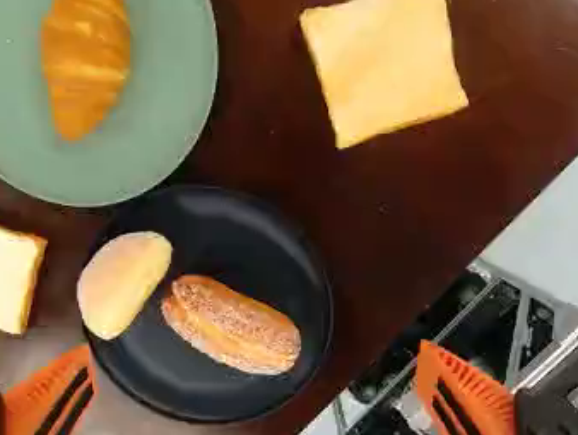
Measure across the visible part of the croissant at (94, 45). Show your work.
Physical size ≈ 6.9 cm
Opposite edges: (41, 45), (130, 45)
Size in the image = 130 - 41 = 89 px
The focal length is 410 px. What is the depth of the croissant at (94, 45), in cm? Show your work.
Depth = focal length · physical size / size in the image = 410 · 6.9 / 89 = 31.8 cm
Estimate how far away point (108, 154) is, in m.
0.377
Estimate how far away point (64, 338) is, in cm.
45.0
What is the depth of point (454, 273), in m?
0.402
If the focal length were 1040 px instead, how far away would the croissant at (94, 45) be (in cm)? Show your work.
Depth = focal length · physical size / size in the image = 1040 · 6.9 / 89 = 80.6 cm
